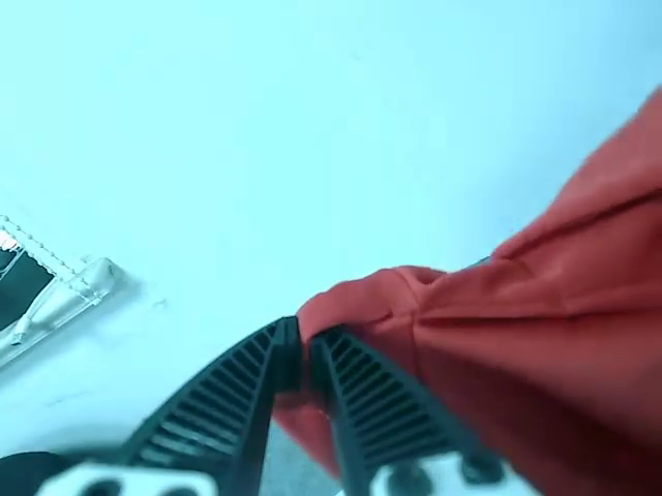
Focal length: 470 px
Depth of the spot at pixel (19, 190) from the viewer?
=> 495 mm
Depth of the spot at pixel (389, 417) from the viewer?
=> 90 mm
Depth of the spot at pixel (399, 379) from the viewer?
=> 99 mm
Depth of the spot at pixel (144, 178) from the viewer?
=> 497 mm
Depth of the spot at pixel (247, 112) from the viewer?
=> 468 mm
